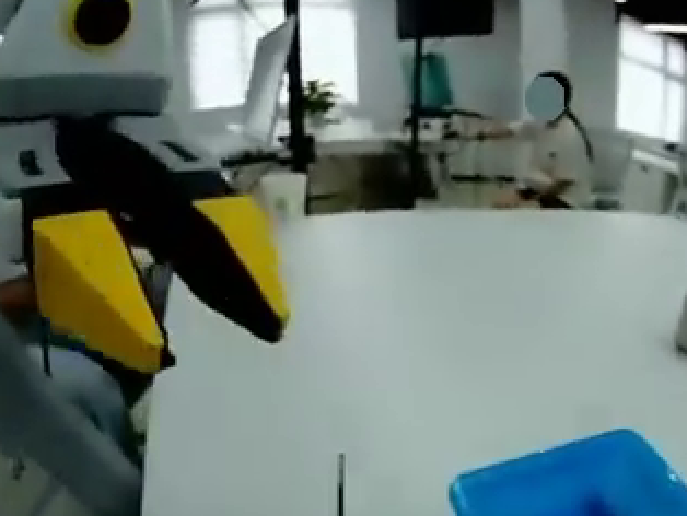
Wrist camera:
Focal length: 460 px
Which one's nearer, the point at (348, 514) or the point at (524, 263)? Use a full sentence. Comparing how far the point at (348, 514) and the point at (524, 263) are from the camera, the nearer is the point at (348, 514).
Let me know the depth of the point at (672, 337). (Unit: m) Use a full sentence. In camera coordinates, the point at (672, 337) has a depth of 0.405 m.
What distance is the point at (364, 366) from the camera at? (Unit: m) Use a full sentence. From the viewpoint of this photo, the point at (364, 366) is 0.359 m away.
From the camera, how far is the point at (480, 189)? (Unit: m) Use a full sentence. Measured from the camera, the point at (480, 189) is 4.336 m away.
